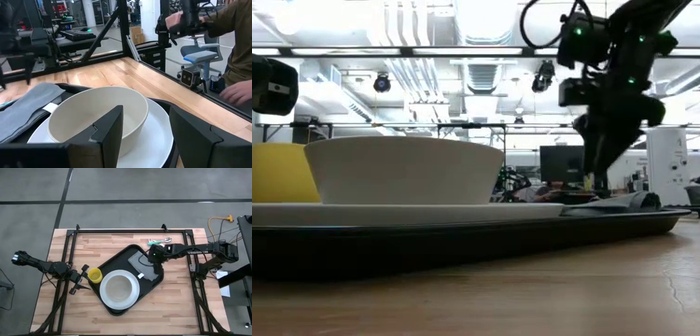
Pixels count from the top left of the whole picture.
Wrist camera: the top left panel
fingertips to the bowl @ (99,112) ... 24.2 centimetres.
